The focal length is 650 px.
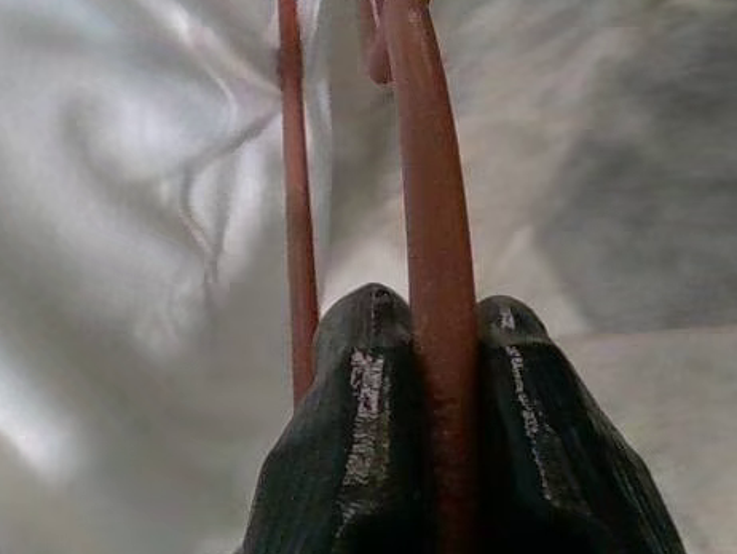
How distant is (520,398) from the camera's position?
65 millimetres

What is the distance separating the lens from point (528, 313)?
84 mm

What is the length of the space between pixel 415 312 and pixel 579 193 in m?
0.82

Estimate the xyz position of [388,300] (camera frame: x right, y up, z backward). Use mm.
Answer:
(3, -3, -82)

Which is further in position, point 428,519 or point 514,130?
point 514,130

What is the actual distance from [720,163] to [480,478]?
0.89 metres

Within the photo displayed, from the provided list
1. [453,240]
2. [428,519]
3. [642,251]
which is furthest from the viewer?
[642,251]

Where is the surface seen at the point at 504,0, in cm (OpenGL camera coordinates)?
(20.6, 41.6, -98.0)

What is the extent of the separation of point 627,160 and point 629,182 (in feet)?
0.10

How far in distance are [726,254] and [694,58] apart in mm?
277

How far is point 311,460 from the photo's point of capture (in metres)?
0.06

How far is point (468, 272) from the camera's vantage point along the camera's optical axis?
0.08m

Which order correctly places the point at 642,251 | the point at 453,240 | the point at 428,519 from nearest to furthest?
the point at 428,519 < the point at 453,240 < the point at 642,251

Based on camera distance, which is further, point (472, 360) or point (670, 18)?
point (670, 18)

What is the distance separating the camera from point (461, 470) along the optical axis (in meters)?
0.07

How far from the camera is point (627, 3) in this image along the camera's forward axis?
36.34 inches

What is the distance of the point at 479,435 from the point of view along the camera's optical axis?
2.75 inches

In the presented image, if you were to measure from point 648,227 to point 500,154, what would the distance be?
0.22 m

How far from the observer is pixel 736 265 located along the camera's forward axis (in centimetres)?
79.1

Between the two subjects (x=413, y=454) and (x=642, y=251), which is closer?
(x=413, y=454)

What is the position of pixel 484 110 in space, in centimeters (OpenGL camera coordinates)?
(16.3, 23.4, -91.4)

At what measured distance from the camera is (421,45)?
98 mm
